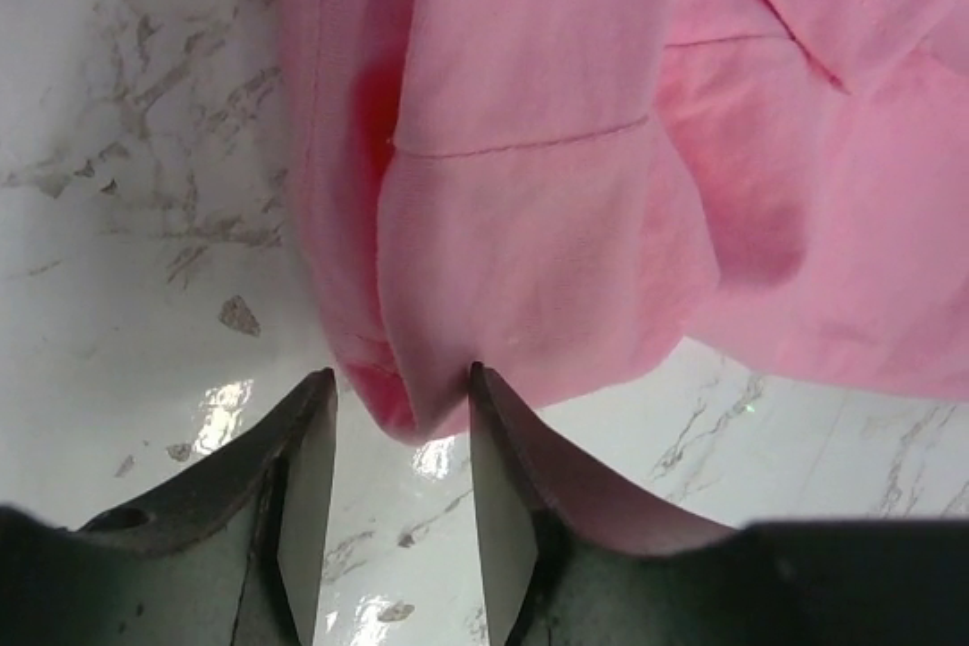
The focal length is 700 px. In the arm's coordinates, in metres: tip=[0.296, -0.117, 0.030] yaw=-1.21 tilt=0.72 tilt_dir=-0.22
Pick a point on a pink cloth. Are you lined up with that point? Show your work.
Pink cloth: at (617, 113)
Going straight down, the gripper lands at: (399, 387)
Error right in the picture ≈ 0.047 m
Error up in the picture ≈ 0.056 m
Picture right, in the arm's axes = (cos(yaw), sin(yaw)) = (cos(-1.21), sin(-1.21)) = (0.353, -0.936)
Picture up, in the arm's axes = (-sin(yaw), cos(yaw)) = (0.936, 0.353)
Move = error right × picture right + error up × picture up = 0.047 × (0.353, -0.936) + 0.056 × (0.936, 0.353) = (0.069, -0.024) m
Target = tip + move = (0.296, -0.117) + (0.069, -0.024) = (0.365, -0.141) m
Length of the move = √(0.069² + (-0.024)²) = 0.073 m
Lined up (within 0.02 m)? 0.073 ≥ 0.02, so no
